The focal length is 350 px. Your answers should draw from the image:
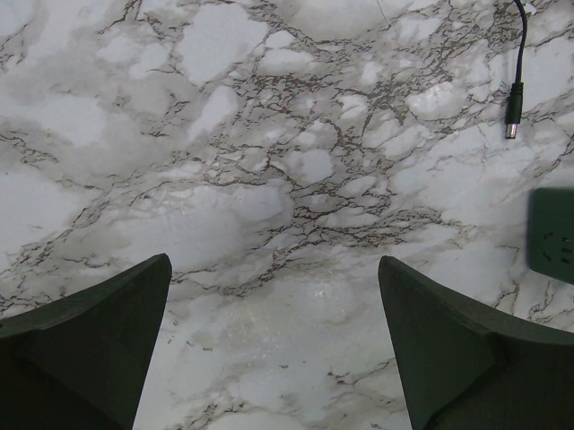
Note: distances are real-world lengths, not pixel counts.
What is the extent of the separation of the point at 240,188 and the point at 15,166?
0.142 m

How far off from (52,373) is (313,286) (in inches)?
7.02

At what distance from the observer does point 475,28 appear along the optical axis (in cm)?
22.6

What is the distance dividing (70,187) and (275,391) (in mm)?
195

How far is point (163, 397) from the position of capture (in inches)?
9.57

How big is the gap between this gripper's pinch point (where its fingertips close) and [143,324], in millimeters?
55

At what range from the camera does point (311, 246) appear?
0.776ft

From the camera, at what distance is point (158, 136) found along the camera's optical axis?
0.729 ft

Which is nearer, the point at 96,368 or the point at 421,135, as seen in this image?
the point at 96,368

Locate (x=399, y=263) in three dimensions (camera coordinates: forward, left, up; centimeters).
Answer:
(13.2, -4.1, -1.7)

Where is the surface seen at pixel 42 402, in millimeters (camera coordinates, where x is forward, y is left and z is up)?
(73, 52, -38)

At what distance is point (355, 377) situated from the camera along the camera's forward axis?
0.250 meters

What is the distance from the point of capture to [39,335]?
7.1cm

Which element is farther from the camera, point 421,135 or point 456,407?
point 421,135

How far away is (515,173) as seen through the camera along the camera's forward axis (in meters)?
0.239

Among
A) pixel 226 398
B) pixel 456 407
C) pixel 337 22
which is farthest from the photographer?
pixel 226 398

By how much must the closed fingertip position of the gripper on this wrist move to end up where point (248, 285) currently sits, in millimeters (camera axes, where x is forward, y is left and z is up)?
(88, 21, -26)

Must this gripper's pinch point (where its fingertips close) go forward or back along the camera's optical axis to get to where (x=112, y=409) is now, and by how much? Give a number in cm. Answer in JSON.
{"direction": "back", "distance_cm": 4.8}

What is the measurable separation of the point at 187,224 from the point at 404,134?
0.154m

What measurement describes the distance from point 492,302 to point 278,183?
0.574ft

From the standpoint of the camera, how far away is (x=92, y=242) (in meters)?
0.228

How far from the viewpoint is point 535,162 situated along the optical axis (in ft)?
0.784

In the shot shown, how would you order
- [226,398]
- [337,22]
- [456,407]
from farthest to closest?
[226,398], [337,22], [456,407]

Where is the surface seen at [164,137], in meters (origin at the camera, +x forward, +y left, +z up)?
(0.223, 0.080, 0.052)

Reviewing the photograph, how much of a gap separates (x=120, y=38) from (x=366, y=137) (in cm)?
16.6

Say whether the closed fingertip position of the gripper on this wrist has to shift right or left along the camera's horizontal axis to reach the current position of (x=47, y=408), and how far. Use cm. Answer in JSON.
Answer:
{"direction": "left", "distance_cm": 4.5}
